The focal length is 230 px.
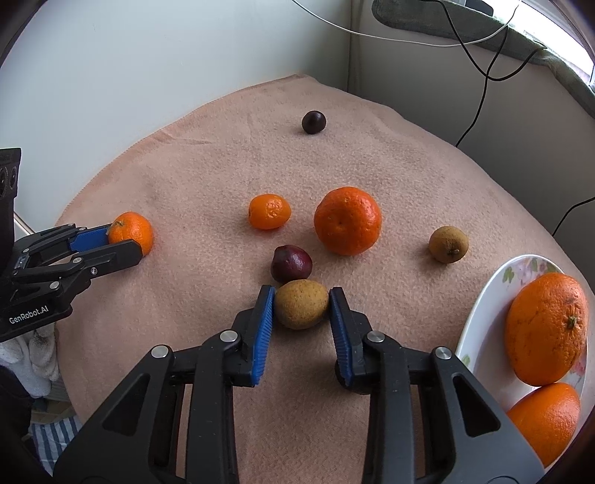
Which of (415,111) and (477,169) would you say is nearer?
(477,169)

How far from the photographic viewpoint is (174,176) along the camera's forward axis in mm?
192

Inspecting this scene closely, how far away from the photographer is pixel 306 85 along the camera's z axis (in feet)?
0.940

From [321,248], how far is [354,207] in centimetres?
3.9

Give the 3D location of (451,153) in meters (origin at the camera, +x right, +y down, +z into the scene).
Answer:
(0.165, -0.088, 0.197)

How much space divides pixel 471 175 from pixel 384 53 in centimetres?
29.5

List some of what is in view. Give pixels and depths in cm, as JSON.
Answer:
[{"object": "dark plum", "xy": [291, 264], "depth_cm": 12.6}, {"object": "white plate", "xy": [483, 298], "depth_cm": 9.0}]

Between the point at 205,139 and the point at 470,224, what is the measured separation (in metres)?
0.275

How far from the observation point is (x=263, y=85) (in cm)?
29.0

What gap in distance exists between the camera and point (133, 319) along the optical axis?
0.118 meters

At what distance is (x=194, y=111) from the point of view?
0.827 feet

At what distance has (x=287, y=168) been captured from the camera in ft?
0.620

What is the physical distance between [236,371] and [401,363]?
55 millimetres

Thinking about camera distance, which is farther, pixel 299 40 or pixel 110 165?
pixel 299 40

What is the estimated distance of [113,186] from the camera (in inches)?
7.63

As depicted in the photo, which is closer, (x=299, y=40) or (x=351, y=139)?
(x=351, y=139)

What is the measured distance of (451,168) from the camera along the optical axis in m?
0.183

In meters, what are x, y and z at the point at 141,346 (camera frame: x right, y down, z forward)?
(-0.101, 0.071, 0.109)
